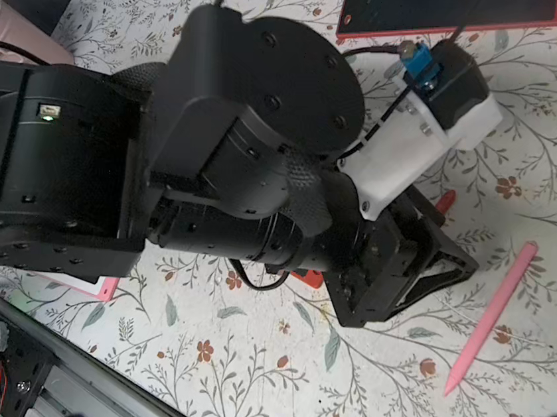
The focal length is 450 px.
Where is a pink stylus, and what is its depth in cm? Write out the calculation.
Location: (504, 293)
Opposite edges: (445, 393), (534, 243)
Span in pixels = √((534 − 445)² + (393 − 243)²) = 174 px
Actual span ≈ 11.9 cm
Distance from the camera = focal length × actual span ÷ span in pixels = 450 × 11.9 ÷ 174 = 30.8 cm
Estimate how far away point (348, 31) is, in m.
0.46
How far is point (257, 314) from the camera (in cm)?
39.5
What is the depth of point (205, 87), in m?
0.14
